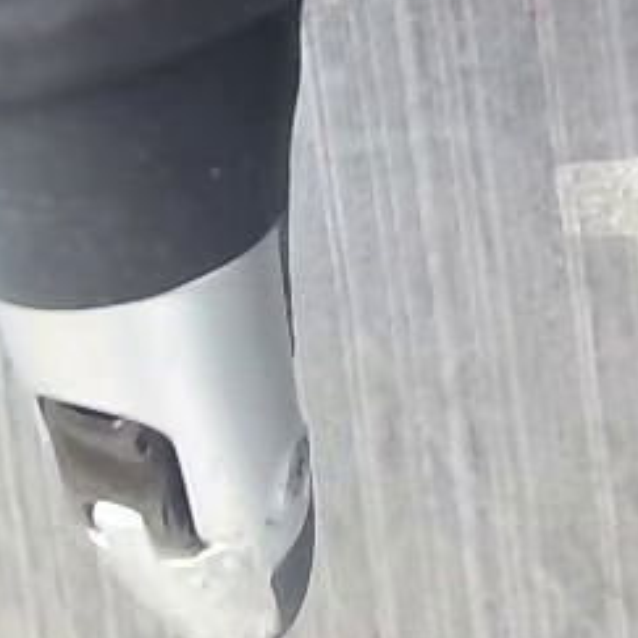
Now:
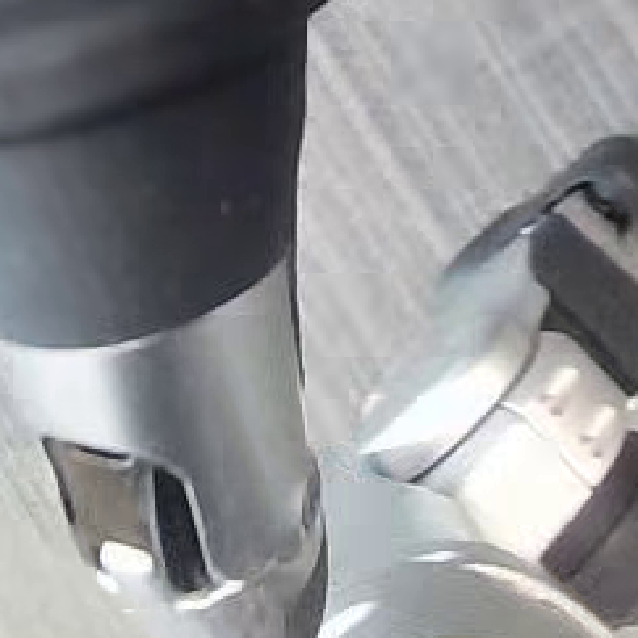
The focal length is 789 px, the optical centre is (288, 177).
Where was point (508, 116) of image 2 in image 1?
[302, 193]
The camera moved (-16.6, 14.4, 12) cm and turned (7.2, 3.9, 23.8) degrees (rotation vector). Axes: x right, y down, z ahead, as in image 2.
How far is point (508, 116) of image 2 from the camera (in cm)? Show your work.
Match in image 1: (302, 193)
Lens distortion: small
With the camera's turn undone = (302, 193) rotated by (-7.2, -3.9, -23.8) degrees = (275, 294)
Shift in x = 275 - 508 = -233 px
Pixels from centre = 275 - 288 = -13 px
Depth = (focal length * move right - pixels from centre * move ahead) / shift = (789 * (-16.6) - (-13) * 12) / (-233) = (-13097.4 - (-156)) / (-233) = -12941.4 / (-233) = 55.5 cm
